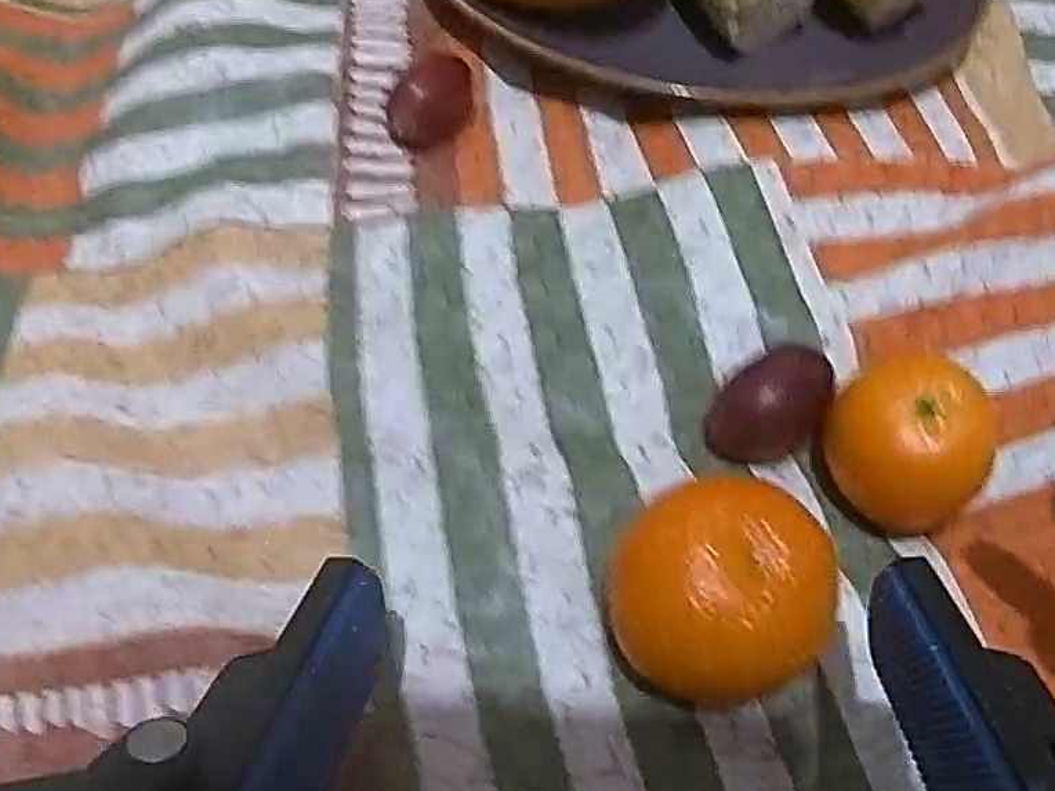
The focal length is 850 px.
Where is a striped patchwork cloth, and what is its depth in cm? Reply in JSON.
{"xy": [10, 293], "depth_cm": 16.9}
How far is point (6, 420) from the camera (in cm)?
14.6
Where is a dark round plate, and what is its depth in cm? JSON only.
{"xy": [655, 44], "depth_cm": 23.5}
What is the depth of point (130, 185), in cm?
19.0
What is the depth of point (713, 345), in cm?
17.9
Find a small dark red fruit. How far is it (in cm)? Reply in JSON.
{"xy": [769, 405], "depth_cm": 16.1}
